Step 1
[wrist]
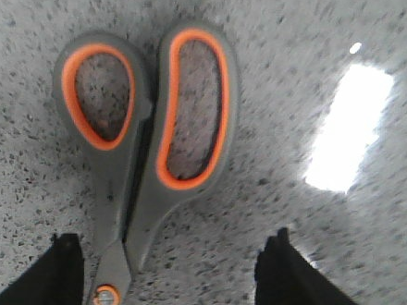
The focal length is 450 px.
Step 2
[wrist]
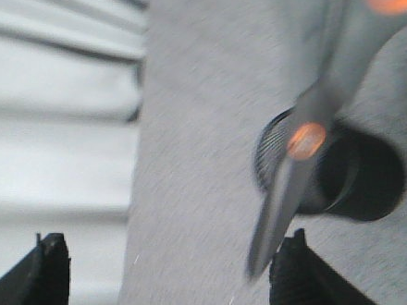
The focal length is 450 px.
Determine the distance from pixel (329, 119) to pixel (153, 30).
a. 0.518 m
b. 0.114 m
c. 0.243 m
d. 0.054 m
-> a. 0.518 m
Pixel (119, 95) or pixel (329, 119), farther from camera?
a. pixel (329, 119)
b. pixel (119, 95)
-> b. pixel (119, 95)
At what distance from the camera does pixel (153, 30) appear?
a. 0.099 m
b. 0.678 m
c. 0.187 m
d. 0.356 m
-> b. 0.678 m
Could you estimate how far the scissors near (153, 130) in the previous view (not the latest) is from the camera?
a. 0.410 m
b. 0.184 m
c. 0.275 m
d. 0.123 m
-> b. 0.184 m
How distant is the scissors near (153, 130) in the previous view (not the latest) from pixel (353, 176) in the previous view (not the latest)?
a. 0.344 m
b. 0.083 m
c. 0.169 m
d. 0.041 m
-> b. 0.083 m
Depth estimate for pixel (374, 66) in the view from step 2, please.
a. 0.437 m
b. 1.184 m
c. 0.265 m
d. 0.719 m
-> a. 0.437 m
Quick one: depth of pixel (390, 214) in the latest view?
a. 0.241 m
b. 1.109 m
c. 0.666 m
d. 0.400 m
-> d. 0.400 m
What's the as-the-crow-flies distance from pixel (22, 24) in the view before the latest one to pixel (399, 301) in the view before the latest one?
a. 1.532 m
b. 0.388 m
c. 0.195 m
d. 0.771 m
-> c. 0.195 m
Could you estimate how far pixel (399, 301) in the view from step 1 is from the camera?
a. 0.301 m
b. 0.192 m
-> b. 0.192 m
